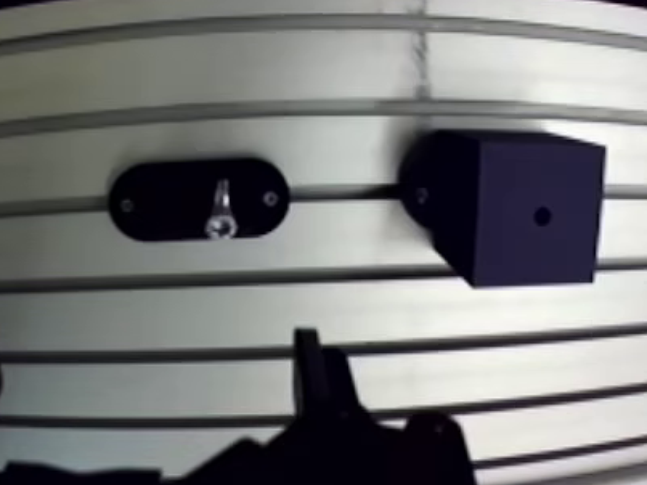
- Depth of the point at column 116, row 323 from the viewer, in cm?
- approx. 36.7cm
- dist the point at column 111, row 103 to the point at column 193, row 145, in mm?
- approx. 54mm
